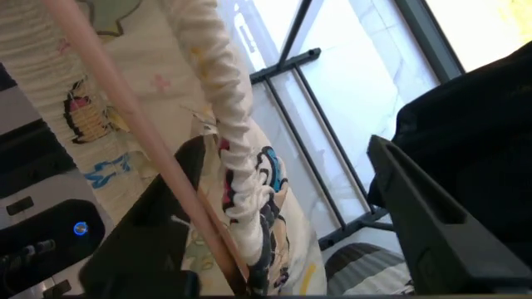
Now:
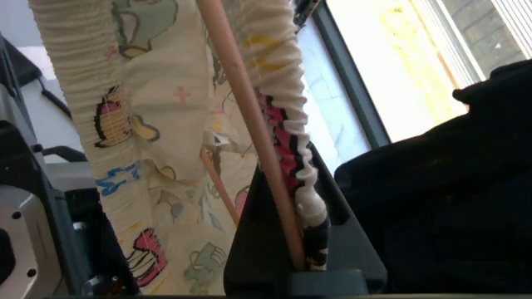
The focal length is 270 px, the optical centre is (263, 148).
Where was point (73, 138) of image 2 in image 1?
hidden
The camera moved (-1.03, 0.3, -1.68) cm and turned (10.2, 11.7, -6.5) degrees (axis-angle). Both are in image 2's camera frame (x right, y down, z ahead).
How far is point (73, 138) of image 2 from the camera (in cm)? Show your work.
Same point in image 1: hidden, so can't triangulate
Depth ≈ 92.1 cm
